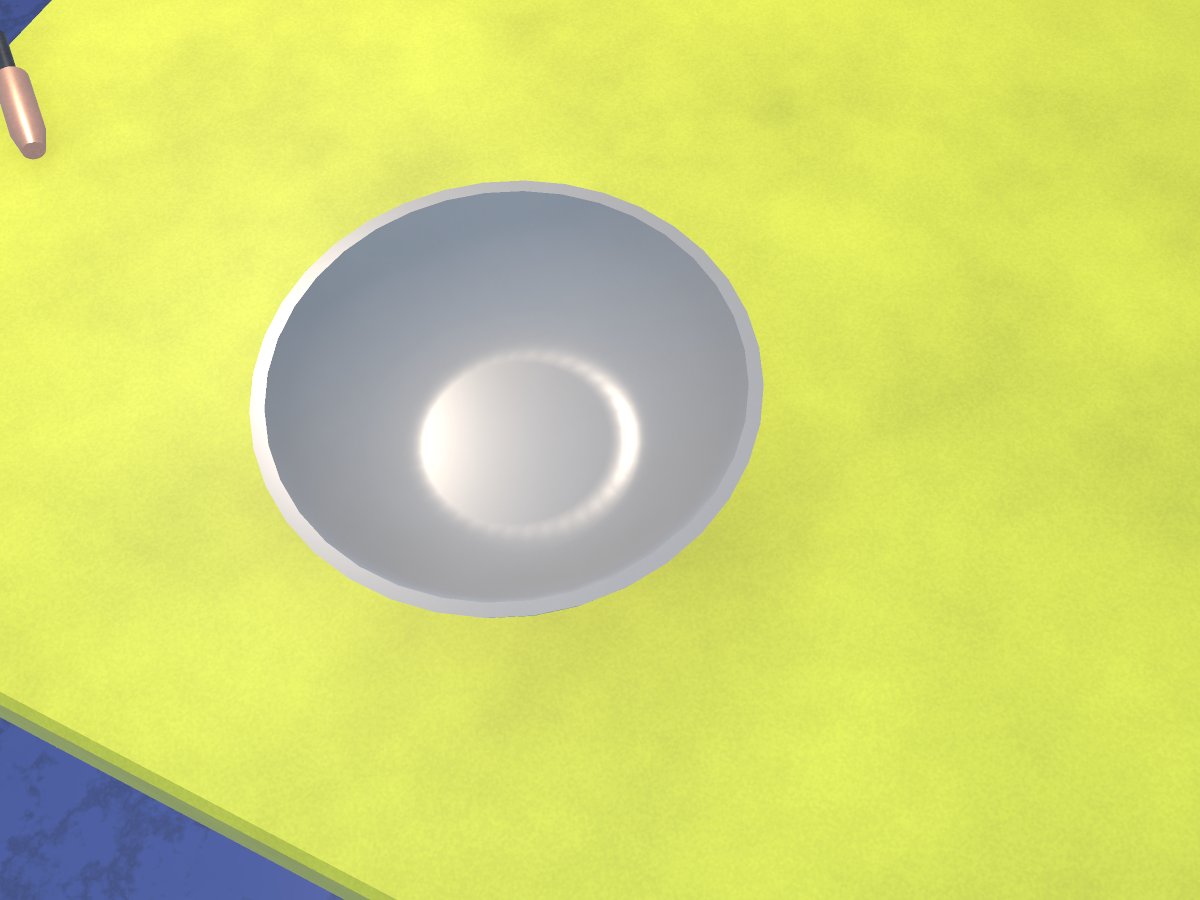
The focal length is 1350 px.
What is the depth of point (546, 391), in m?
0.300
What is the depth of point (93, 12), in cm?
36.8
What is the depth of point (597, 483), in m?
0.288
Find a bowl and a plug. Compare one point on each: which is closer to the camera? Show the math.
Bowl: at (506, 399), depth ≈ 29.9 cm
Plug: at (20, 105), depth ≈ 34.0 cm
Compare the depths: 29.9 < 34.0
Closer: bowl
